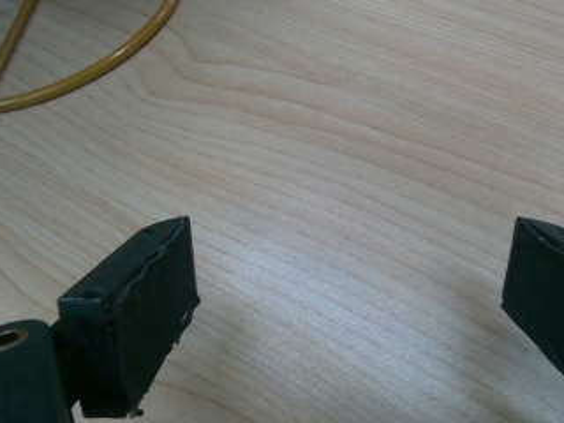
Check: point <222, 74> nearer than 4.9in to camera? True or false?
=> false
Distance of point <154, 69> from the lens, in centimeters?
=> ~17.8cm
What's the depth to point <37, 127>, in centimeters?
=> ~17.1cm
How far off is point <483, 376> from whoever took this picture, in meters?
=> ~0.102m
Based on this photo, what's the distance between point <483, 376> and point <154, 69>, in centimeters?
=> ~17.6cm
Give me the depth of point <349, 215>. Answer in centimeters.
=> ~13.1cm
